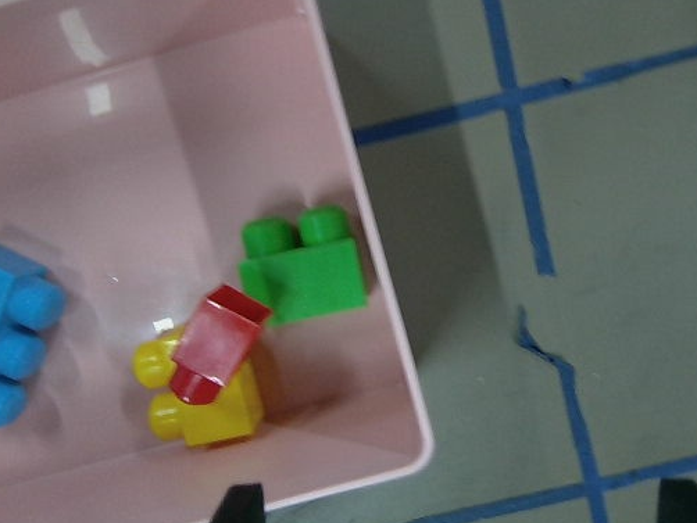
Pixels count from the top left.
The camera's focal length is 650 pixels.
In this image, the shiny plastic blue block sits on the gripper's left.
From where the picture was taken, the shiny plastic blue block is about 34.7 centimetres away.
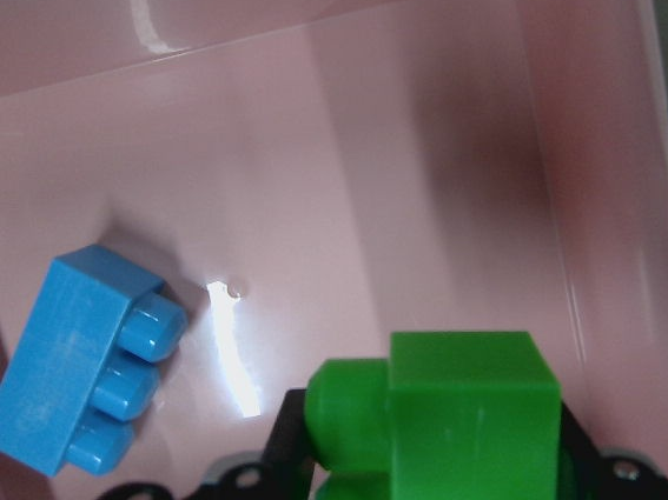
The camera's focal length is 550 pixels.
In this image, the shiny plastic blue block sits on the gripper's left.
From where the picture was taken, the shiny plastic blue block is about 23.9 centimetres away.
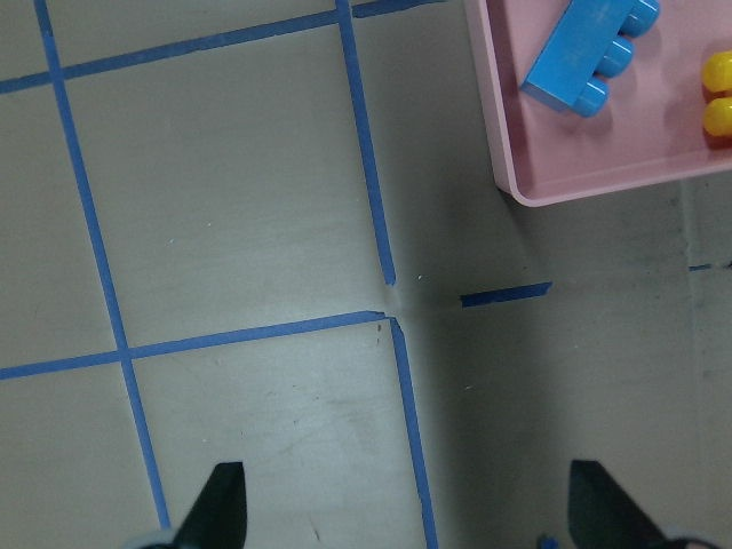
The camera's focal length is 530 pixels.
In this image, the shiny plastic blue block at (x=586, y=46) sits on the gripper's right.
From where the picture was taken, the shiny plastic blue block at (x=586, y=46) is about 37.2 centimetres away.
